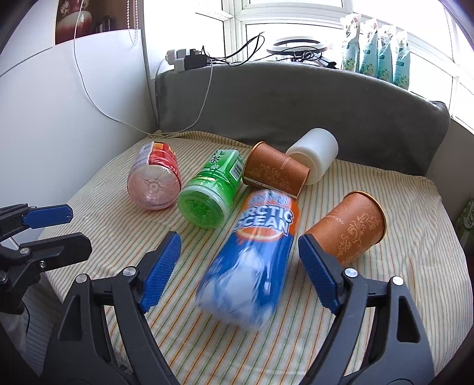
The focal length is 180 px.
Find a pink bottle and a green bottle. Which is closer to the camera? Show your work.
Pink bottle: at (154, 180), depth ≈ 23.5 cm
Green bottle: at (209, 192), depth ≈ 20.0 cm
Compare the depths: 20.0 < 23.5
Closer: green bottle
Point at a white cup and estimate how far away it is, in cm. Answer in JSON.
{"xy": [315, 154], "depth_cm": 25.1}
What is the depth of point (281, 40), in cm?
58.2
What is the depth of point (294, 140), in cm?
40.5
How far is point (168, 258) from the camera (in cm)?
9.2
